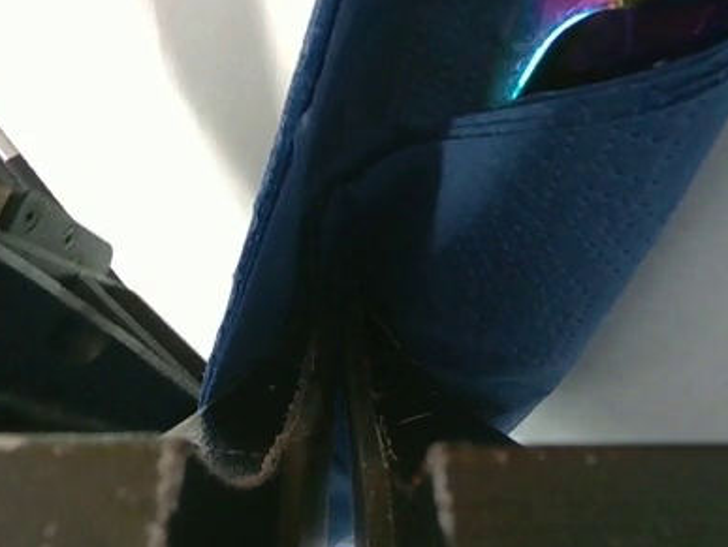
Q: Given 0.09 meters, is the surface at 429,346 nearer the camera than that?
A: Nope.
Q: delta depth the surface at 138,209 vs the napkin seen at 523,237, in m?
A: 0.186 meters.
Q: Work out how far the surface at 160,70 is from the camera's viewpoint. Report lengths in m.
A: 0.179 meters.
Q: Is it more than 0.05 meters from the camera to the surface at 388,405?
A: Yep.
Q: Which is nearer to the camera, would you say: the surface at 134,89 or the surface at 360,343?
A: The surface at 360,343.
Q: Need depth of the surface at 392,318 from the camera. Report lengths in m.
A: 0.117 meters.
